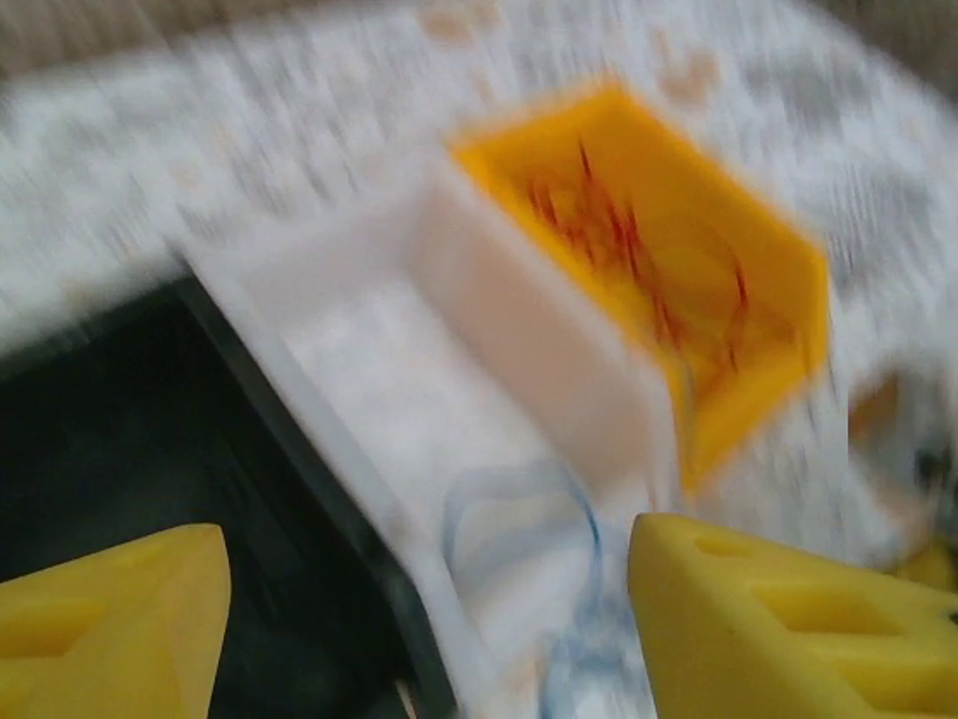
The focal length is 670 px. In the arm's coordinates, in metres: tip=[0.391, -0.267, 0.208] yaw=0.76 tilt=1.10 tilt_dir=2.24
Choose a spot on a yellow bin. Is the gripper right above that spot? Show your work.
Yellow bin: pixel (761, 341)
Where the gripper would land: (338, 707)
Gap right in the picture ≈ 0.203 m
Gap up in the picture ≈ 0.158 m
Picture right, in the arm's axes = (cos(yaw), sin(yaw)) = (cos(0.76), sin(0.76)) = (0.725, 0.689)
Picture up, in the arm's axes = (-sin(yaw), cos(yaw)) = (-0.689, 0.725)
Move = gap right × picture right + gap up × picture up = 0.203 × (0.725, 0.689) + 0.158 × (-0.689, 0.725) = (0.038, 0.254) m
New position = tip + move = (0.391, -0.267) + (0.038, 0.254) = (0.429, -0.013) m
Length of the move = √(0.038² + 0.254²) = 0.257 m
Lined up (within 0.02 m)? 0.257 ≥ 0.02, so no
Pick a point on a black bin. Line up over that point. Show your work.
Black bin: pixel (81, 444)
Where the gripper would land: (338, 707)
Gap right in the picture ≈ -0.110 m
Gap up in the picture ≈ 0.091 m
Picture right, in the arm's axes = (cos(yaw), sin(yaw)) = (cos(0.76), sin(0.76)) = (0.725, 0.689)
Picture up, in the arm's axes = (-sin(yaw), cos(yaw)) = (-0.689, 0.725)
Move = gap right × picture right + gap up × picture up = -0.110 × (0.725, 0.689) + 0.091 × (-0.689, 0.725) = (-0.142, -0.010) m
New position = tip + move = (0.391, -0.267) + (-0.142, -0.010) = (0.249, -0.277) m
Length of the move = √((-0.142)² + (-0.010)²) = 0.142 m
Already lined up (within 0.02 m)? 0.142 ≥ 0.02, so no
